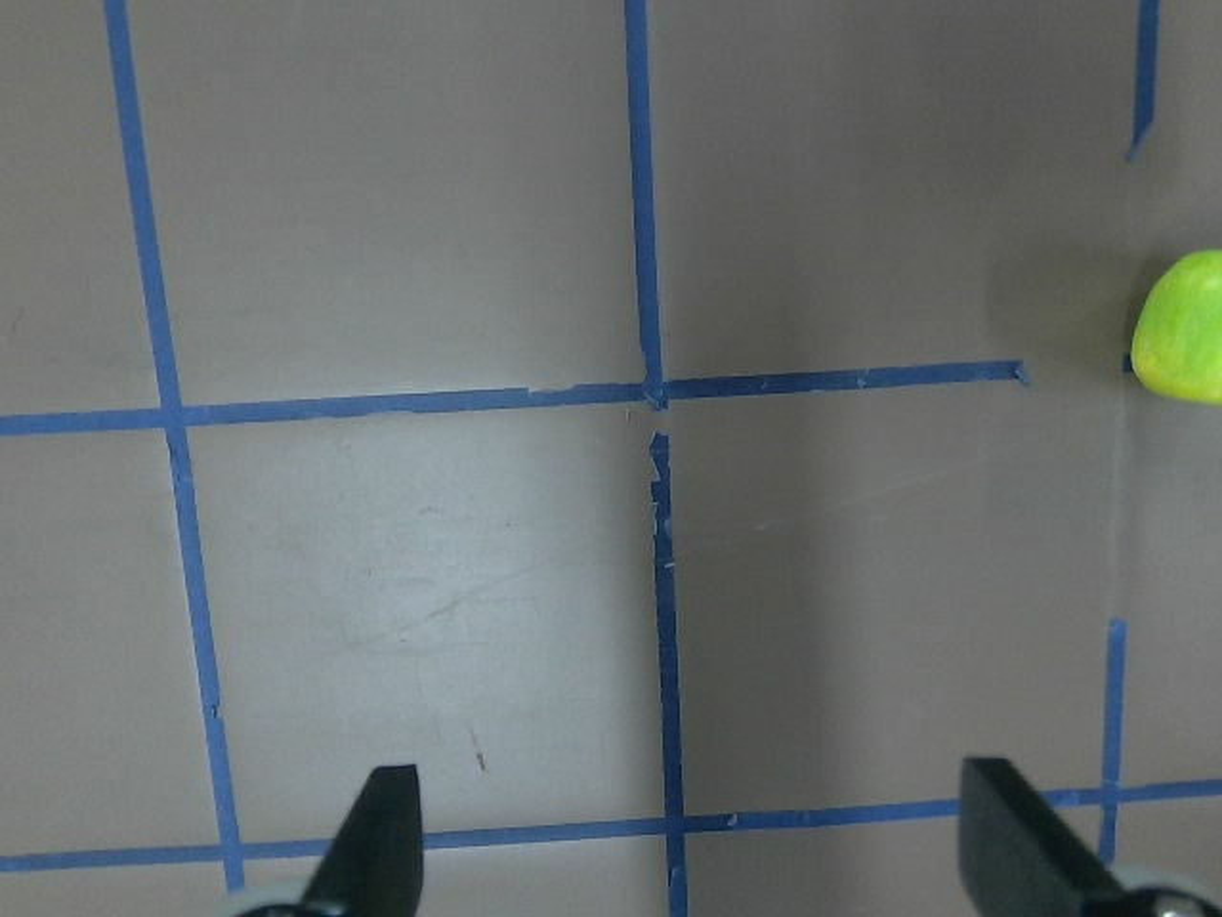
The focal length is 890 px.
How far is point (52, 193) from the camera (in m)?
0.42
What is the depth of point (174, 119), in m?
0.42
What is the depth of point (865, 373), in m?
0.45
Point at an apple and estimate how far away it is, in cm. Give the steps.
Location: (1177, 339)
Endpoints: (1177, 262), (1177, 398)
Apparent span = 398 − 262 = 136 px
Real span ≈ 6.4 cm
Distance from the camera = focal length × real span / apparent span = 890 × 6.4 / 136 = 41.9 cm
